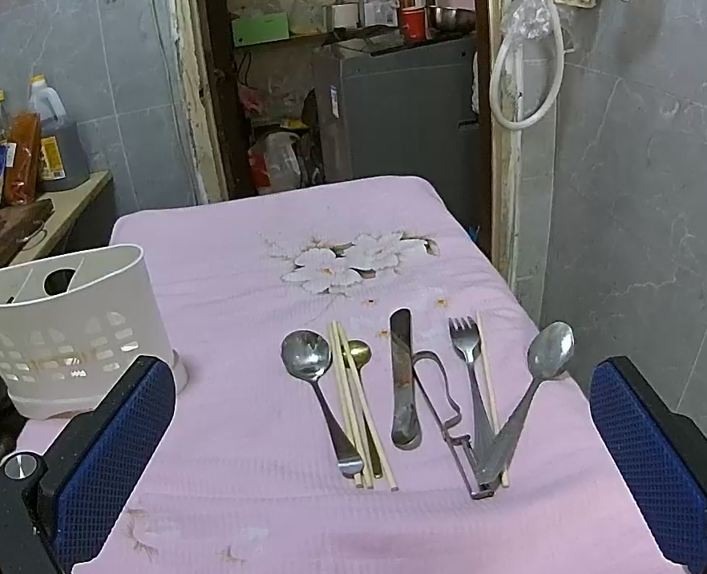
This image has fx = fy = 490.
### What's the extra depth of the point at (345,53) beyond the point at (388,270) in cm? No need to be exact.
Around 81 cm, I think.

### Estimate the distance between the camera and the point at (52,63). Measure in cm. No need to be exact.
85 cm.

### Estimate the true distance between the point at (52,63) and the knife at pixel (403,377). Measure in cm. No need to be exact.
Just about 99 cm.

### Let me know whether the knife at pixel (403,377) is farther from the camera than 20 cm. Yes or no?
yes

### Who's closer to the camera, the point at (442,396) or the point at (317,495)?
Going with the point at (317,495).

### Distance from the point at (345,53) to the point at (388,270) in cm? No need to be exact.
They're about 106 cm apart.

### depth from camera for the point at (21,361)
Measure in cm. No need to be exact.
Approximately 35 cm.

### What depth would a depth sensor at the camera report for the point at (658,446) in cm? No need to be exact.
8 cm.

